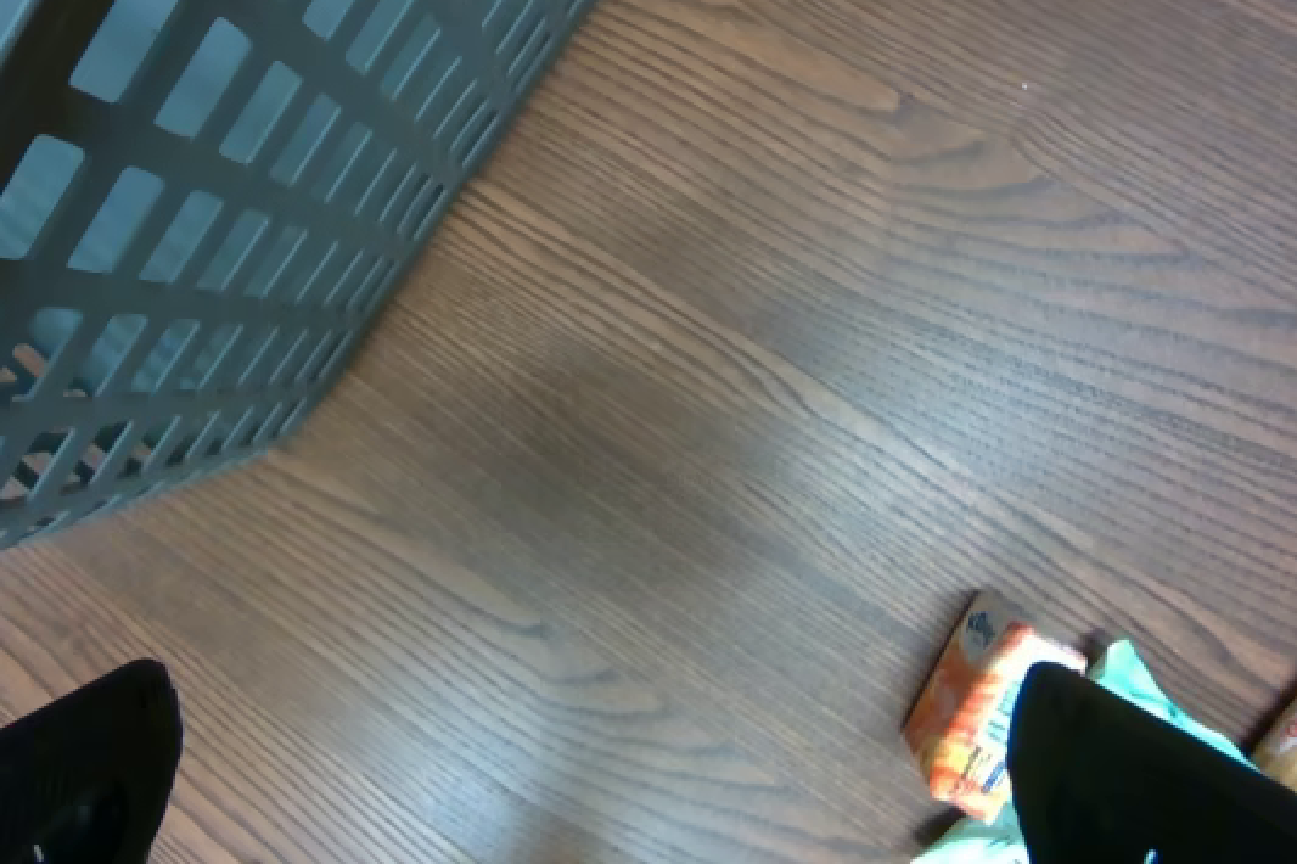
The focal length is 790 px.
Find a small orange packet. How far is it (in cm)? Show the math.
Pixel: (959, 719)
Opposite edges: (933, 797), (1031, 629)
Size in pixels = sqrt((1031 - 933)**2 + (797 - 629)**2) = 194 px
True size ~ 7.4 cm
Distance from the camera = focal length * true size / size in pixels = 790 * 7.4 / 194 = 30.1 cm
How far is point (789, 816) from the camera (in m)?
0.358
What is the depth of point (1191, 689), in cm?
32.7
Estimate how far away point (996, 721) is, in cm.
29.2
